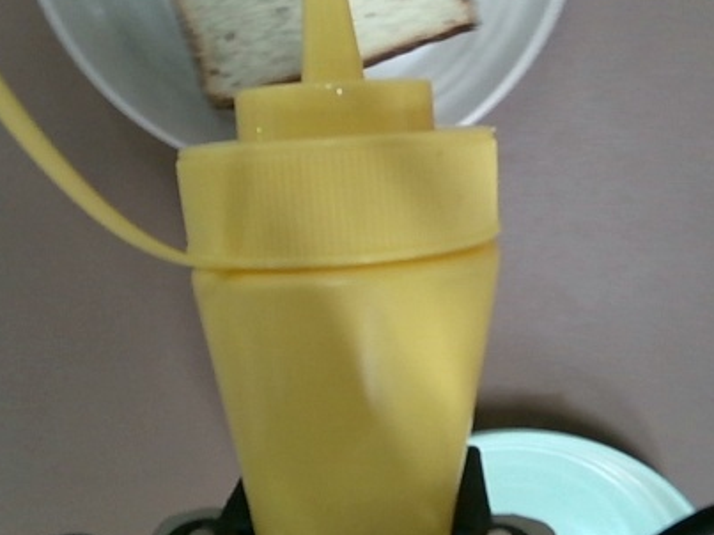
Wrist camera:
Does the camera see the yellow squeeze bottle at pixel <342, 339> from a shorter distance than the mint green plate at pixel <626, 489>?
Yep

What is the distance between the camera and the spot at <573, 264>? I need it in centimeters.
29.3 centimeters

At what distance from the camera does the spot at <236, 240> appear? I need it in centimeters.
8.7 centimeters

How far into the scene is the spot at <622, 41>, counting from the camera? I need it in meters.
0.268 meters

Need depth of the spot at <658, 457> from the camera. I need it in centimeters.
31.5 centimeters

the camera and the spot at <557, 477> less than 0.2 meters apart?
Nope

